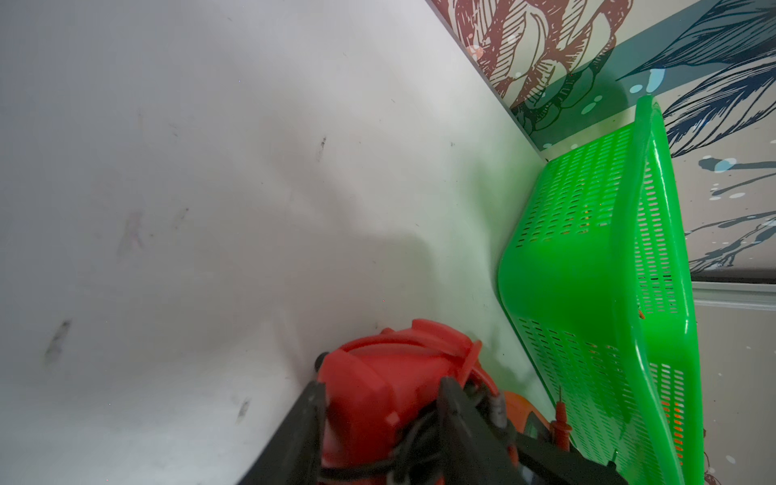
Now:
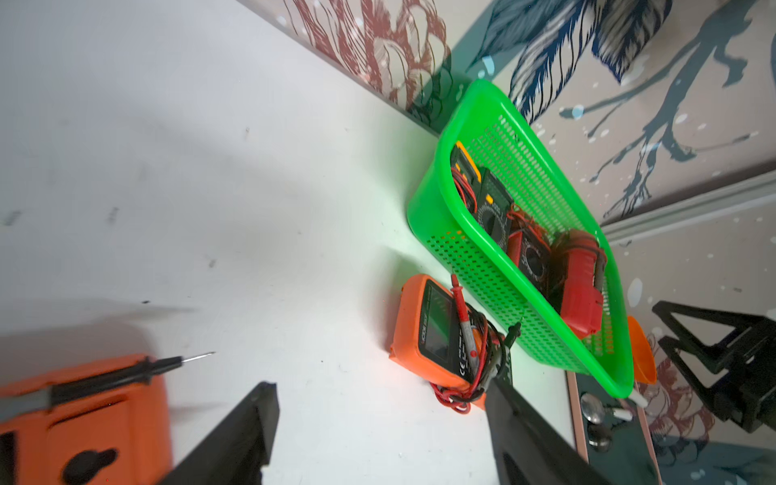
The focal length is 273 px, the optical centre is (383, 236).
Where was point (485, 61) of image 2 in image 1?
[653, 72]
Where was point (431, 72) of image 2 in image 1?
[570, 68]
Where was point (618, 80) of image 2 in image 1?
out of view
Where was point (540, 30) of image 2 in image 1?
[763, 52]
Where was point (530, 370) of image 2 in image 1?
hidden
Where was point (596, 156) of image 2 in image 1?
[705, 215]
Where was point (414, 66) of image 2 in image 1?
[551, 53]
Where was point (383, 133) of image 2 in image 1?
[492, 150]
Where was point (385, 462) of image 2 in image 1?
out of view
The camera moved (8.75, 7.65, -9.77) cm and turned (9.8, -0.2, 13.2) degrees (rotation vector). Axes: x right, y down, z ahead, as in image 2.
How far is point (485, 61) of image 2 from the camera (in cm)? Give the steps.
In image 1: (653, 72)
Lens distortion: small, but non-square pixels can throw off triangulation
Depth by eye ≈ 39.9 cm
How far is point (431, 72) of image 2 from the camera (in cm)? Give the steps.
In image 1: (570, 68)
Lens distortion: small, but non-square pixels can throw off triangulation
Depth by eye ≈ 40.8 cm
